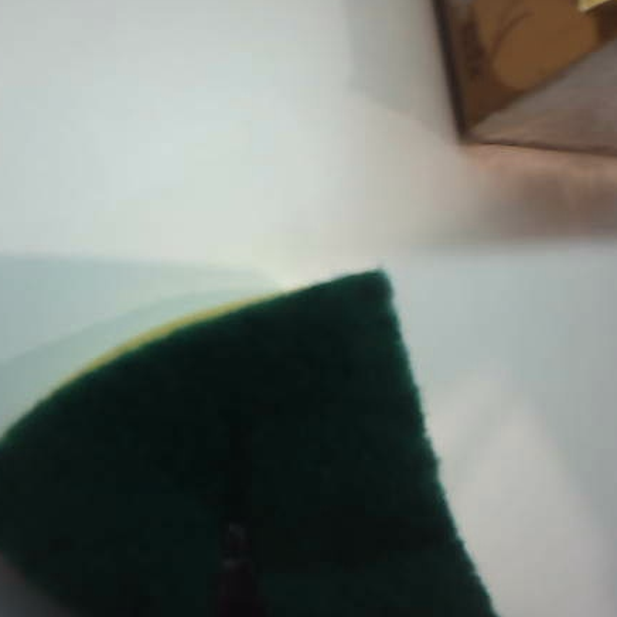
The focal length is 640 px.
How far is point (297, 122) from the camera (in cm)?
13.1
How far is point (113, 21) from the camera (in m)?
0.116
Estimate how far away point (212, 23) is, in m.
0.125
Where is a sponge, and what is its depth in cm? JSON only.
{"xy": [266, 415], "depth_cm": 9.1}
